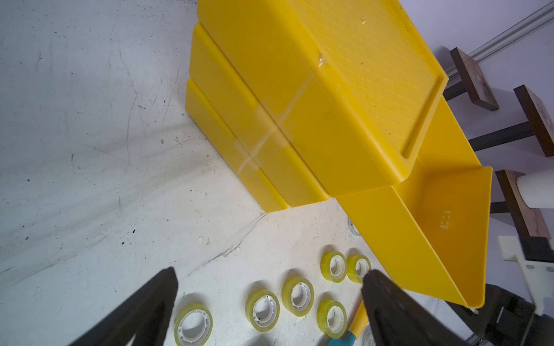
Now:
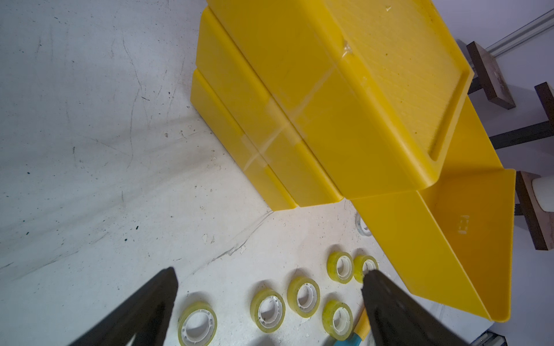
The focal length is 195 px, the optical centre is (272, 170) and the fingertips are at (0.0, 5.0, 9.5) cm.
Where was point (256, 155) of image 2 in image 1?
[248, 159]
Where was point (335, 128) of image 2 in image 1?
[317, 131]
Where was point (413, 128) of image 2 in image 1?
[386, 129]
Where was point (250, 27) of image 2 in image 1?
[237, 40]
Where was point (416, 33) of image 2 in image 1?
[392, 43]
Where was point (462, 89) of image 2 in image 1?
[436, 93]
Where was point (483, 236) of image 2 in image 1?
[462, 230]
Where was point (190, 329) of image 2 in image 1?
[186, 330]
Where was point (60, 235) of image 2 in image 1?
[59, 239]
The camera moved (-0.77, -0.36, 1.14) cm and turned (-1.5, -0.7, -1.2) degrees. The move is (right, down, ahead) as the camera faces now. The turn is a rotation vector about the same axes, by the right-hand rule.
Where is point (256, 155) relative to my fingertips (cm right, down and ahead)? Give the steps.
Match in image 1: (248, 159)
Lens distortion: small
Without the rotation = (248, 159) rotated by (1.5, 0.7, 1.2) degrees = (251, 153)
Shift in x = 251 - 256 = -5 px, too small to triangulate
Estimated depth ~ 24.2 cm
Right of the camera ~ -2.0 cm
Down from the camera ~ -1.7 cm
From the fingertips = (right, down, depth) - fingertips = (-2.0, -1.7, 24.2) - (0.0, 5.0, 9.5) = (-2.0, -6.7, 14.7) cm
Between the fingers? no
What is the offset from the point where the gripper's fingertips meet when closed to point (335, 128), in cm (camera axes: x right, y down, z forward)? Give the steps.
Match in image 1: (317, 131)
Lens distortion: small
Without the rotation = (317, 131) rotated by (1.5, 0.7, 1.2) degrees = (321, 127)
Shift in x = 321 - 335 = -14 px
Pixels from centre = 321 - 272 = 49 px
Depth = (focal length * move right - pixels from centre * move ahead) / shift = (195 * (-0.77) - 49 * 1.14) / (-14) = (-150.15 - 55.86) / (-14) = -206.01 / (-14) = 14.7 cm
Right of the camera ~ 4.8 cm
Down from the camera ~ -3.0 cm
From the fingertips = (right, down, depth) - fingertips = (4.8, -3.0, 14.7) - (0.0, 5.0, 9.5) = (4.8, -8.0, 5.2) cm
Between the fingers? no
